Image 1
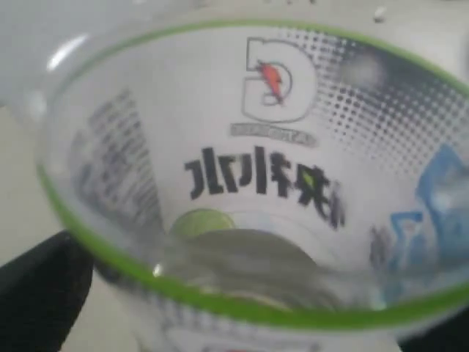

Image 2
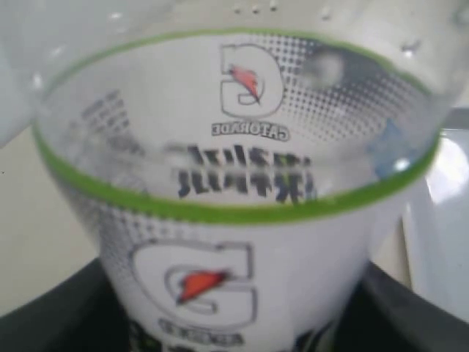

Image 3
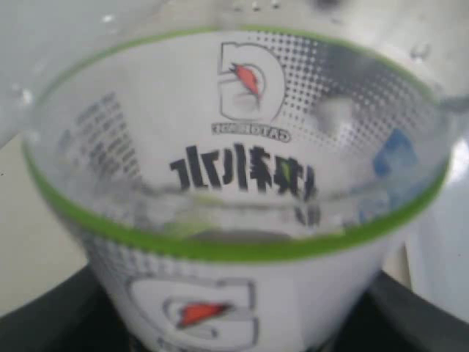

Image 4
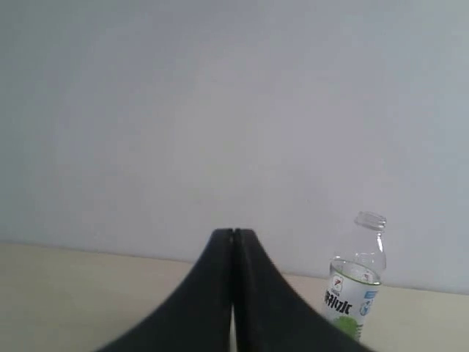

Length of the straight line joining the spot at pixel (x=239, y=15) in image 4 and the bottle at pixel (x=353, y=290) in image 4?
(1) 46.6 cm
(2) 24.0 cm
1
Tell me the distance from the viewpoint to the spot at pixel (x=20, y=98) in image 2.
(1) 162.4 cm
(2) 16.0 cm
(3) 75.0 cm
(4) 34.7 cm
4
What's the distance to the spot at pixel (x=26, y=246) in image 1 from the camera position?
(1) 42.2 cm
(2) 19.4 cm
2
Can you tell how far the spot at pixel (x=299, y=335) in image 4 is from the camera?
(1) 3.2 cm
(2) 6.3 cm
2
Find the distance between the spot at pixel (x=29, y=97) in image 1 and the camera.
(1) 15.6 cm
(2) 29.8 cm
2
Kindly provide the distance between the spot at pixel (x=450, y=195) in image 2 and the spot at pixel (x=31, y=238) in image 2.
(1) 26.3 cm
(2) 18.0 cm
1
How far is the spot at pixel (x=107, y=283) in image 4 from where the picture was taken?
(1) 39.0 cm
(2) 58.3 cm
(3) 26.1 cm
2
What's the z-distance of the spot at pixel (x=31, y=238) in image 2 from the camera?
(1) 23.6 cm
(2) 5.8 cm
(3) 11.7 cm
1
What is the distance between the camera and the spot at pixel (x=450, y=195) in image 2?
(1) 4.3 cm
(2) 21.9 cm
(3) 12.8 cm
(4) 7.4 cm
2
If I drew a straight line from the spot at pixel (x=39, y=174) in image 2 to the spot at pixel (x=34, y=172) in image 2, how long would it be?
0.6 cm
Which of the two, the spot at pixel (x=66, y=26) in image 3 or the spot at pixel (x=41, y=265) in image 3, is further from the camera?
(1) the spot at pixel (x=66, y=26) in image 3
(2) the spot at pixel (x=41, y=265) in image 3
1
